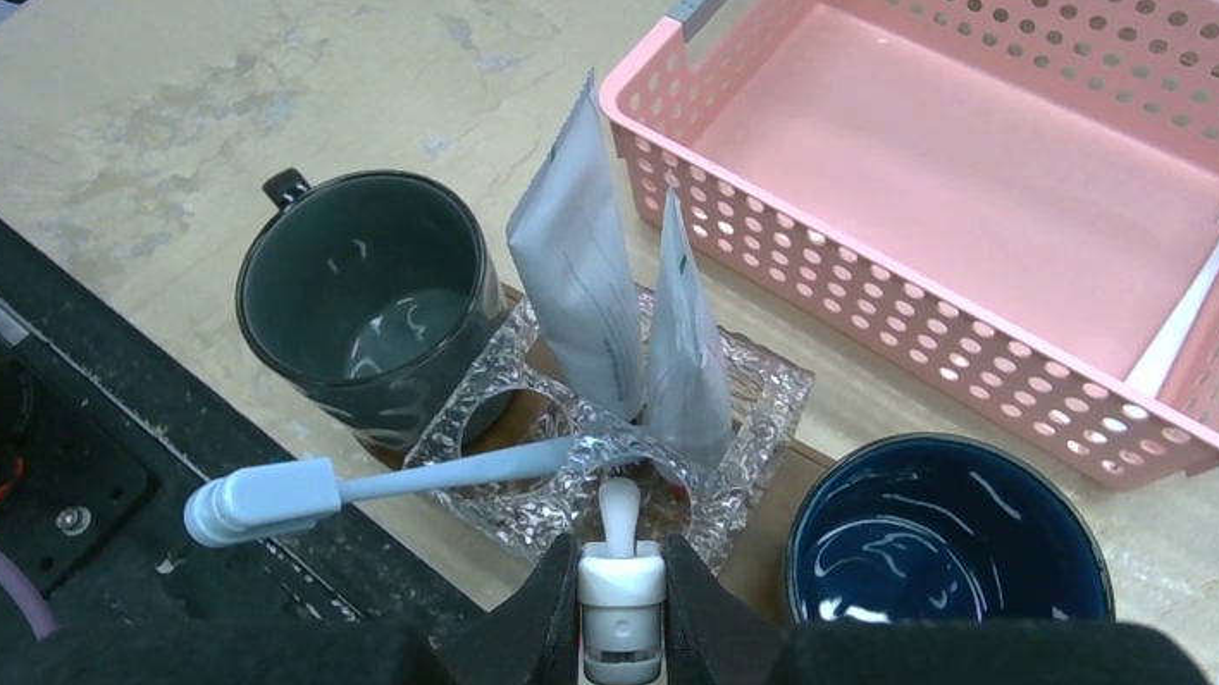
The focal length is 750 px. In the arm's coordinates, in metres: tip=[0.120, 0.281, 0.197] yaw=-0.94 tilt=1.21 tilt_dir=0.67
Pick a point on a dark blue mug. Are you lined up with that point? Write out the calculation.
Dark blue mug: pixel (940, 536)
Where the gripper would land if lowered straight down: (624, 548)
Error right in the picture ≈ 0.100 m
Error up in the picture ≈ 0.032 m
Picture right, in the arm's axes = (cos(yaw), sin(yaw)) = (cos(-0.94), sin(-0.94)) = (0.590, -0.808)
Picture up, in the arm's axes = (-sin(yaw), cos(yaw)) = (0.808, 0.590)
Move = error right × picture right + error up × picture up = 0.100 × (0.590, -0.808) + 0.032 × (0.808, 0.590) = (0.085, -0.062) m
Goal = tip + move = (0.120, 0.281) + (0.085, -0.062) = (0.205, 0.219) m
Length of the move = √(0.085² + (-0.062)²) = 0.105 m
Lined up (within 0.02 m)? 0.105 ≥ 0.02, so no
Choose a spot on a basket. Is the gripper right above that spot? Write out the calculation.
Basket: pixel (970, 126)
Where the gripper would land if lowered straight down: (624, 548)
Error right in the picture ≈ 0.173 m
Error up in the picture ≈ 0.269 m
Picture right, in the arm's axes = (cos(yaw), sin(yaw)) = (cos(-0.94), sin(-0.94)) = (0.590, -0.808)
Picture up, in the arm's axes = (-sin(yaw), cos(yaw)) = (0.808, 0.590)
Move = error right × picture right + error up × picture up = 0.173 × (0.590, -0.808) + 0.269 × (0.808, 0.590) = (0.319, 0.019) m
Goal = tip + move = (0.120, 0.281) + (0.319, 0.019) = (0.439, 0.300) m
Length of the move = √(0.319² + 0.019²) = 0.320 m
Lined up (within 0.02 m)? 0.320 ≥ 0.02, so no
